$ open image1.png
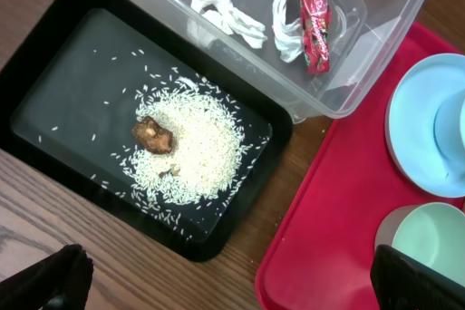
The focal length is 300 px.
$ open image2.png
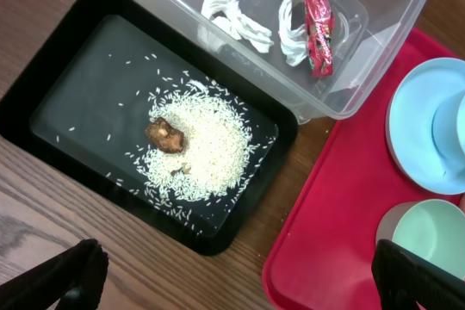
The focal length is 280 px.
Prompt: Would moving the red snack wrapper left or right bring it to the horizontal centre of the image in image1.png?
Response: left

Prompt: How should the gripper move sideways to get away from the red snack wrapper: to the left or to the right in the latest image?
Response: left

